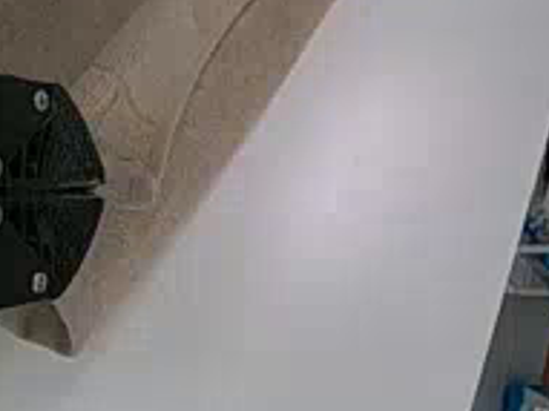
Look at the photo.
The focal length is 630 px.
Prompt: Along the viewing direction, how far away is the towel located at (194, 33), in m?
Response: Roughly 0.304 metres from the viewpoint.

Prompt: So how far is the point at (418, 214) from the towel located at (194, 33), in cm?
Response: ~25.1 centimetres

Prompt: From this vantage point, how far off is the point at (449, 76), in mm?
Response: Roughly 525 millimetres.

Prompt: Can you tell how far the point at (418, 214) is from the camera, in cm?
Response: It's about 48.3 centimetres away.

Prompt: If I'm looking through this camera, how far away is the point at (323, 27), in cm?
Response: 42.9 centimetres, roughly.

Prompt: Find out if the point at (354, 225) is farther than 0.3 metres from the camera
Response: Yes.

